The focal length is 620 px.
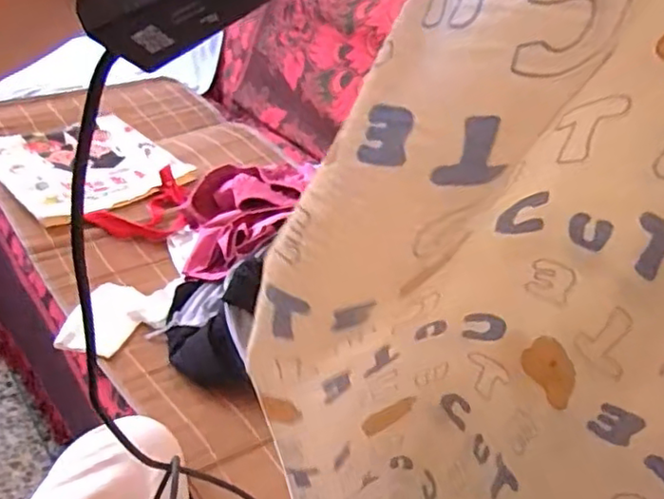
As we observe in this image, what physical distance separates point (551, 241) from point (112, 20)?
17.4 cm

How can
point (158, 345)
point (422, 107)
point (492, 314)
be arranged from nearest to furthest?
point (422, 107), point (492, 314), point (158, 345)

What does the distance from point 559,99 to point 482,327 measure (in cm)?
15.0

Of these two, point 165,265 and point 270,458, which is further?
point 165,265

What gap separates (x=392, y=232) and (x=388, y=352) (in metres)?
0.11

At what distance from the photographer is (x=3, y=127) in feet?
4.04

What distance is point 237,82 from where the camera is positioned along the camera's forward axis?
1.53 metres

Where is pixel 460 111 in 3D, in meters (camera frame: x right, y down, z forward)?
(0.032, -0.035, 0.168)

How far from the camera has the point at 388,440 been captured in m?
0.37

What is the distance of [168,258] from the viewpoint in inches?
39.51

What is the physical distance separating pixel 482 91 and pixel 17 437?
1236 mm

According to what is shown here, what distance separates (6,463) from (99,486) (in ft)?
2.27

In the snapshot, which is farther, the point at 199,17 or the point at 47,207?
the point at 47,207

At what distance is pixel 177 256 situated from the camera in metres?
1.03

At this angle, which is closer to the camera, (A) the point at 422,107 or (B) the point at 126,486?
(A) the point at 422,107

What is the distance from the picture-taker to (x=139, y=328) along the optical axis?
0.85m

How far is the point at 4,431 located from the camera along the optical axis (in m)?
1.14

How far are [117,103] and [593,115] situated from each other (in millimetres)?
1409

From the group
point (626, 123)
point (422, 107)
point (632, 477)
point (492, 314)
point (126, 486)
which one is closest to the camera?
point (422, 107)

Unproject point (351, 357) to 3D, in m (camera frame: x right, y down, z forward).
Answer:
(0.008, 0.047, 0.265)

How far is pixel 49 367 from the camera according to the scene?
3.679 ft

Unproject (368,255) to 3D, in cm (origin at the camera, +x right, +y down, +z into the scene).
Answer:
(1.1, 0.2, 19.8)

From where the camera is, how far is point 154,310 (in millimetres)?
874
